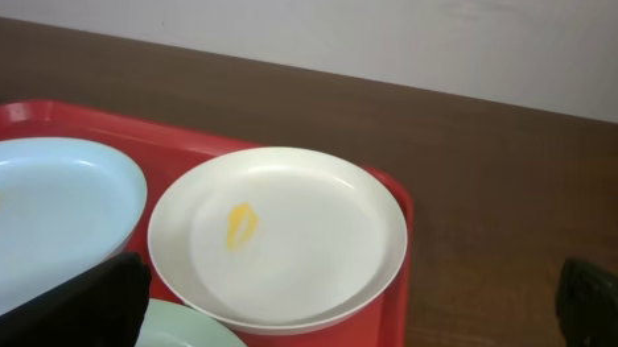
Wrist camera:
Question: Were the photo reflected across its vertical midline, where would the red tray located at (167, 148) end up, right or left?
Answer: Right.

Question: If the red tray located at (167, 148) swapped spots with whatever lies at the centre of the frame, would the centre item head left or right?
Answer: Left.

